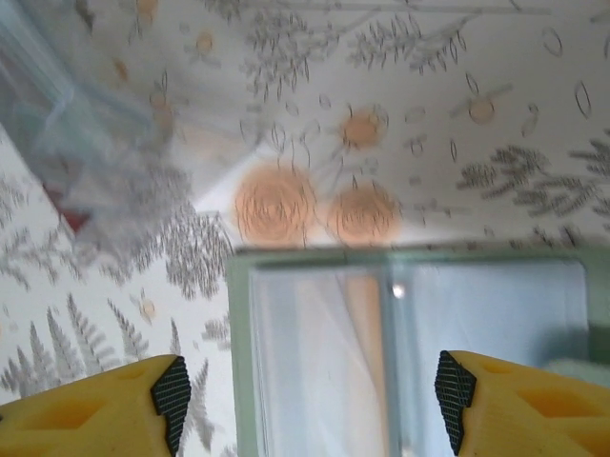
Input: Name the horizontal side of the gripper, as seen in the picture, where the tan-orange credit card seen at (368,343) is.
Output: right
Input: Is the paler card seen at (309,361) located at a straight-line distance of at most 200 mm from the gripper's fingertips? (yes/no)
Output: yes
